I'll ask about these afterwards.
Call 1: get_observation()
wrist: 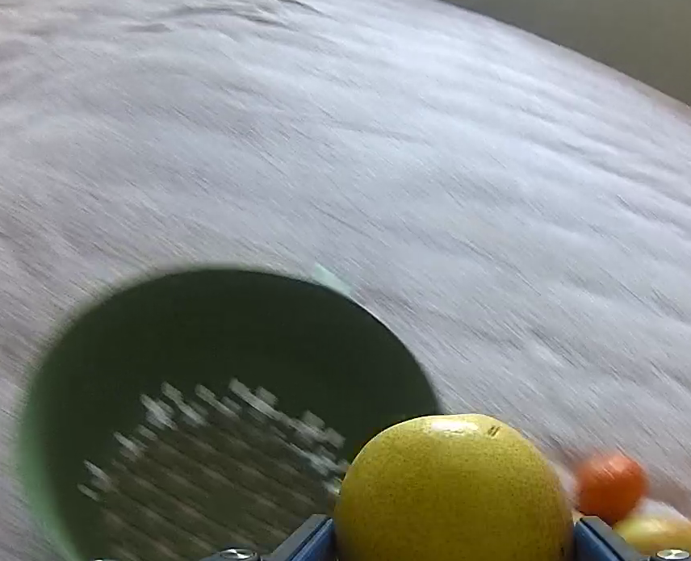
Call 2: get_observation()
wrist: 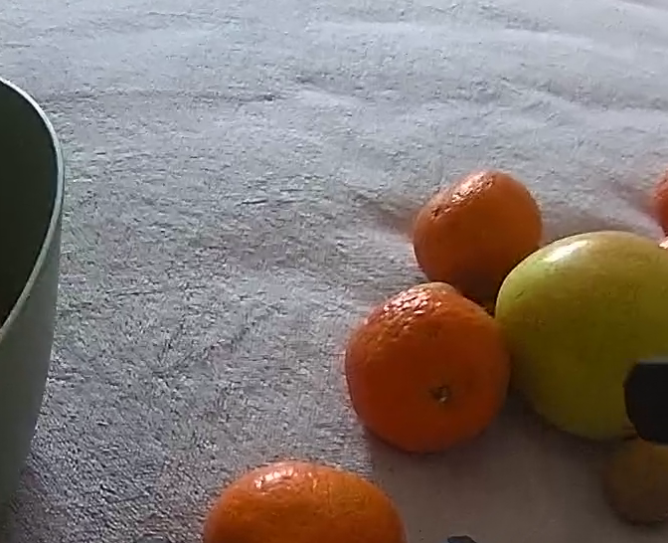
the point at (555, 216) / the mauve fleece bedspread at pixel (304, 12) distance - 23.0 centimetres
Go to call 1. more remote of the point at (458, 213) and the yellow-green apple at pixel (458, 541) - The point at (458, 213)
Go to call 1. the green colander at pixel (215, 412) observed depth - 33.3 centimetres
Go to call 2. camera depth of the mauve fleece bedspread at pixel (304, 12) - 44.7 centimetres
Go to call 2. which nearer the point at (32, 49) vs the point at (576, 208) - The point at (576, 208)
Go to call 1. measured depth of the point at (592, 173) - 76.7 centimetres
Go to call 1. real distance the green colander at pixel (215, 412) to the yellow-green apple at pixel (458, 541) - 24.1 centimetres
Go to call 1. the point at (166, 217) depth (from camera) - 46.3 centimetres
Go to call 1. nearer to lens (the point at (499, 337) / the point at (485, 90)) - The point at (499, 337)
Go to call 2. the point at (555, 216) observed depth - 29.9 centimetres
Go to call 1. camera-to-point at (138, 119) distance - 58.1 centimetres
